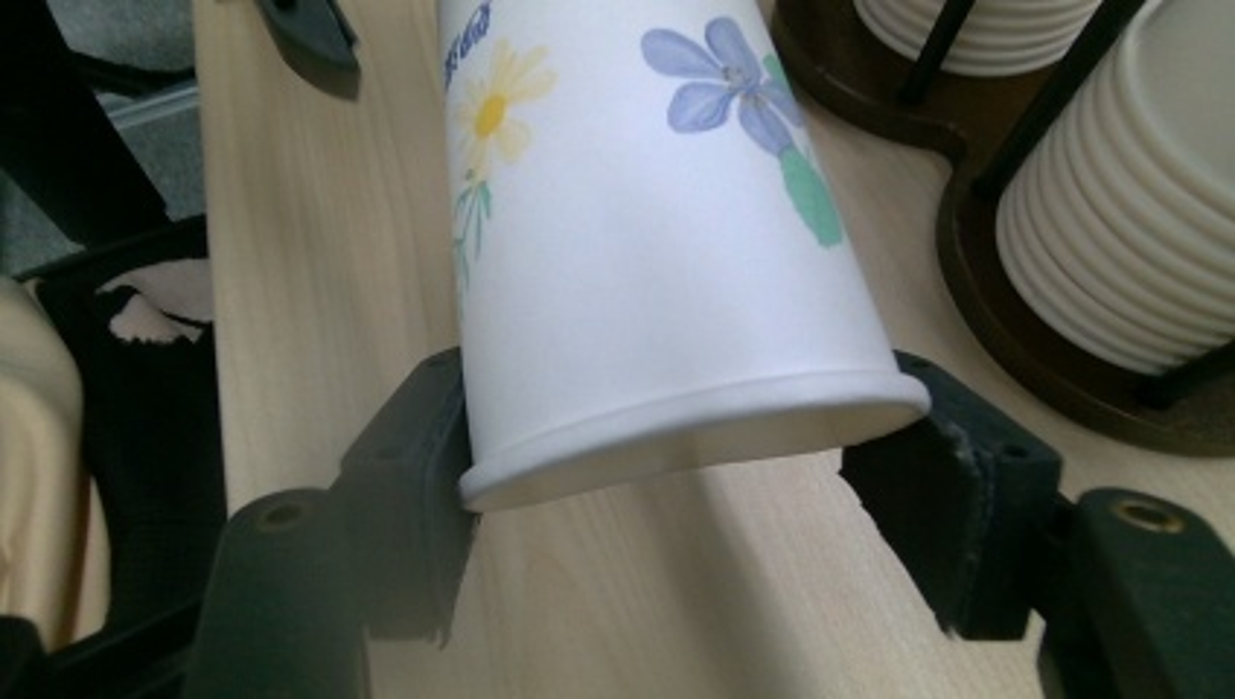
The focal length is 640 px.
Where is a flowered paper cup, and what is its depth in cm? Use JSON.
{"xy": [674, 342], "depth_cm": 5.9}
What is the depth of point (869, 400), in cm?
6.1
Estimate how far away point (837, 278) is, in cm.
6.7
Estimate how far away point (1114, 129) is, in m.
0.123
